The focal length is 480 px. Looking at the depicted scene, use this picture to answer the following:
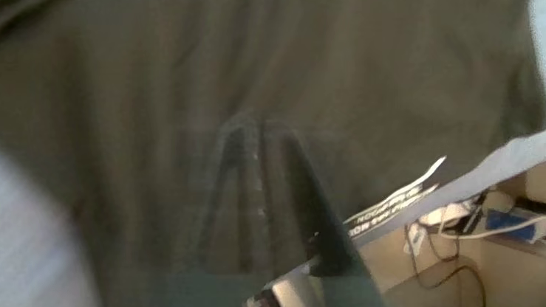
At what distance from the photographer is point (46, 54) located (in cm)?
21.9

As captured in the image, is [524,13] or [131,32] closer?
[131,32]

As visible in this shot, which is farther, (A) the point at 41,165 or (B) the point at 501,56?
(B) the point at 501,56

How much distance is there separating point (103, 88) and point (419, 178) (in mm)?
281

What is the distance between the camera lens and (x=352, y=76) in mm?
347

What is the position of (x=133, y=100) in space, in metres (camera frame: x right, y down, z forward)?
(-0.074, -0.028, 0.245)

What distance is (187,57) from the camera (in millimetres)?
266

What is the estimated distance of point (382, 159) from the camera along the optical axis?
1.267 ft

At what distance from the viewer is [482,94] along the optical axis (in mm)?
453

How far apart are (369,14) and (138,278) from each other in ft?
0.776

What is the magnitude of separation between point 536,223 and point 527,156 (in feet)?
3.008

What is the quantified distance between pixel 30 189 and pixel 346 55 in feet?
0.725

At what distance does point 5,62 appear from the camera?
21.1 cm

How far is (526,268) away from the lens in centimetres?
135.7

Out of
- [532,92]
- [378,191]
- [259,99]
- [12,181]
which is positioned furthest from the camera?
[532,92]

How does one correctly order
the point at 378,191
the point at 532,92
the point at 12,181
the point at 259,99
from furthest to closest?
1. the point at 532,92
2. the point at 378,191
3. the point at 259,99
4. the point at 12,181

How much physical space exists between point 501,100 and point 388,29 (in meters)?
0.172

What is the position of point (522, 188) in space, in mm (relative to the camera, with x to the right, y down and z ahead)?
(677, 95, 1405)

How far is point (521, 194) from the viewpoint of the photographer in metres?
1.415

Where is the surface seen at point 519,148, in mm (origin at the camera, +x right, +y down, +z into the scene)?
(266, -6, 557)

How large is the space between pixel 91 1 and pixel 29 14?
3.1 cm

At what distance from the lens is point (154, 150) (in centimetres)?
25.6
